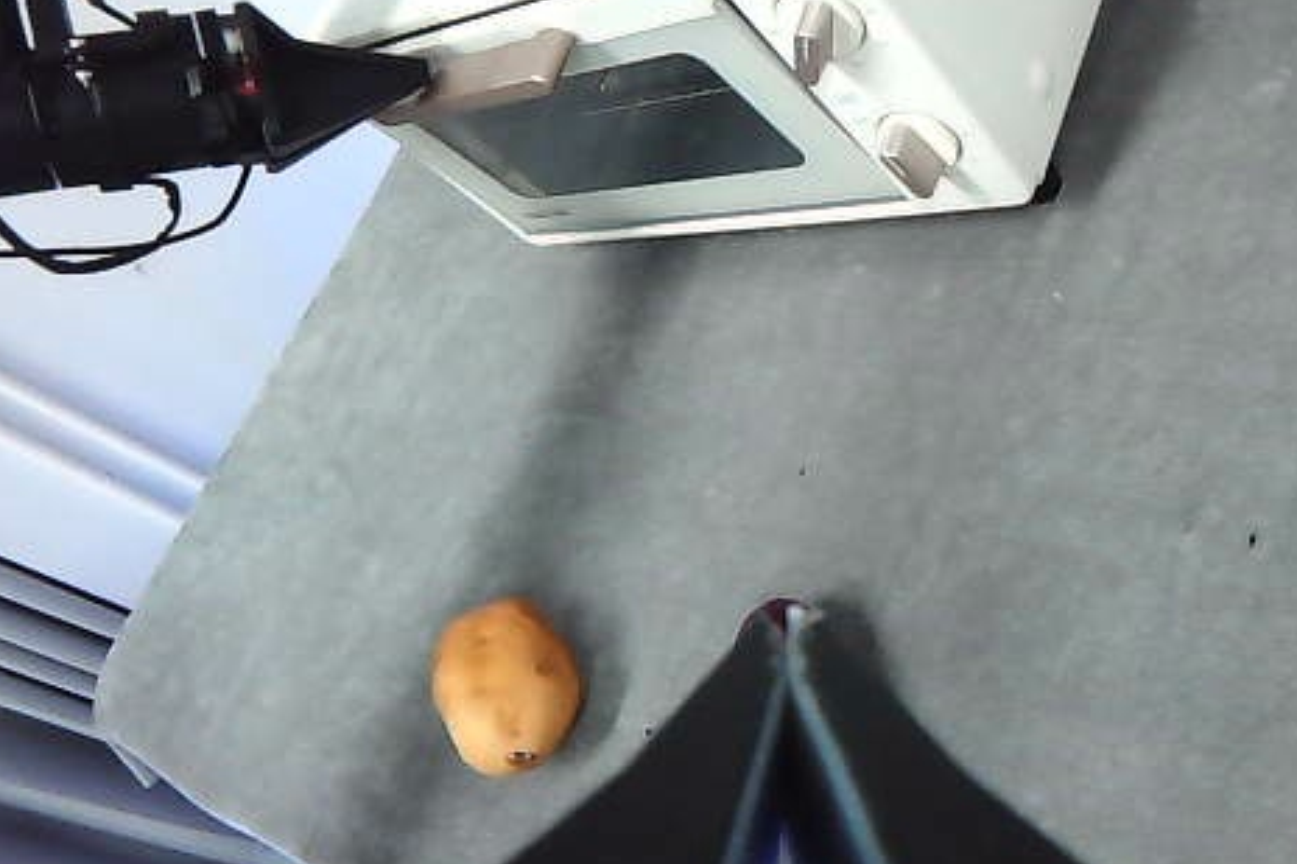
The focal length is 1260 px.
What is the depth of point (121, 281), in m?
1.457
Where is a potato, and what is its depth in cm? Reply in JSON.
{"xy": [507, 686], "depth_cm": 56.9}
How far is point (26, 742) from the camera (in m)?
1.477
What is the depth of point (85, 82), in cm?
49.2
